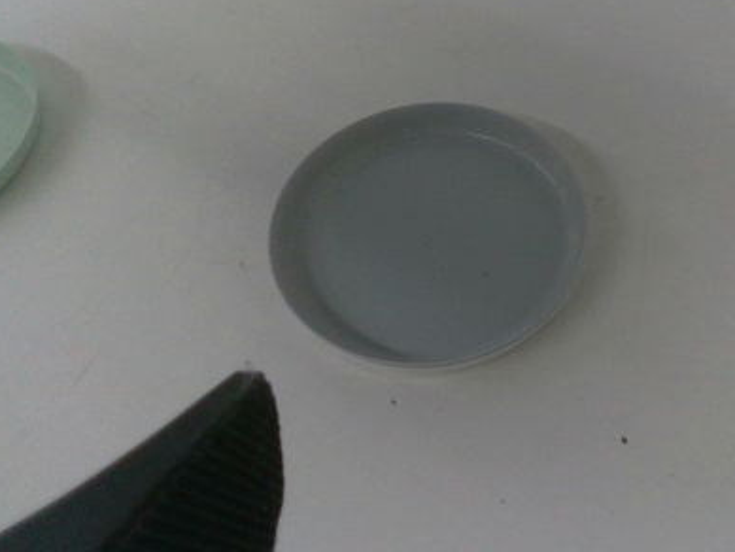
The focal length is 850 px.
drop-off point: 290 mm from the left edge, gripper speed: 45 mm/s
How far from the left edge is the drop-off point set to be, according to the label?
The drop-off point is set at 290 mm from the left edge.

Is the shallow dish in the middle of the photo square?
No, it's round.

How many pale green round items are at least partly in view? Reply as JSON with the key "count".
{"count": 1}

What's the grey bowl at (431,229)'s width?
18.5 centimeters.

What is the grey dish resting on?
The grey dish is on a pale, whitish surface.

